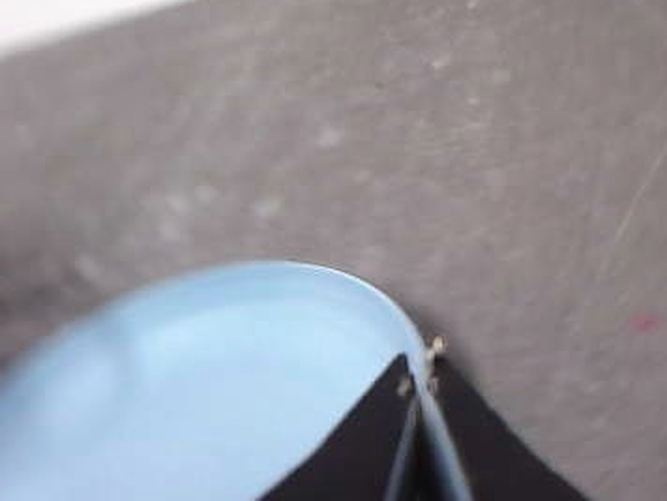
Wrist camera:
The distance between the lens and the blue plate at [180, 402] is 341 millimetres.
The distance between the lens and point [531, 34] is 488 millimetres.
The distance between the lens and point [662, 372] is 264 millimetres.
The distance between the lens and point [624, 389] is 264 millimetres.
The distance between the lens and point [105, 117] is 628 millimetres.
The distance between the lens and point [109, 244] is 470 millimetres.
